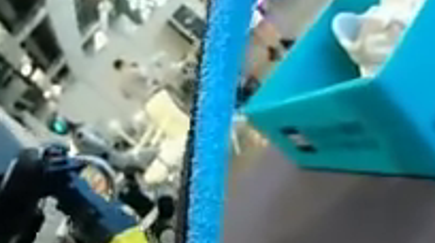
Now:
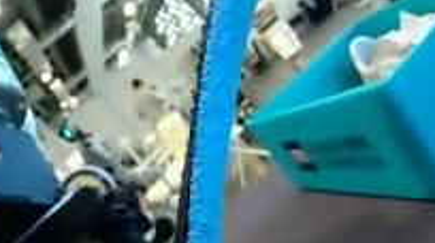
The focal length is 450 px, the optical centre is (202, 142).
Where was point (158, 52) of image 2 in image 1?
[134, 28]
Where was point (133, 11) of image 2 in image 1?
out of view
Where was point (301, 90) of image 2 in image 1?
[291, 71]
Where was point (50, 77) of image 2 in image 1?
[30, 69]
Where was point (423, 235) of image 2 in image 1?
[425, 211]
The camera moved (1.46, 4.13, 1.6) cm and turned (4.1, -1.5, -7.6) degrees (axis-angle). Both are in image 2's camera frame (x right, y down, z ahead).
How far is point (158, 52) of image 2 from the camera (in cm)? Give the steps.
In image 1: (134, 28)
Lens distortion: small
Without the rotation = (134, 28) rotated by (-4.1, 1.5, 7.6) degrees = (160, 55)
Disparity in y = 55 - 52 = 3 px, too small to triangulate
Estimated depth ~ 703.9 cm
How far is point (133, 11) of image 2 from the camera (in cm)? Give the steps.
In image 1: out of view, so can't triangulate
Estimated depth ~ 710.6 cm
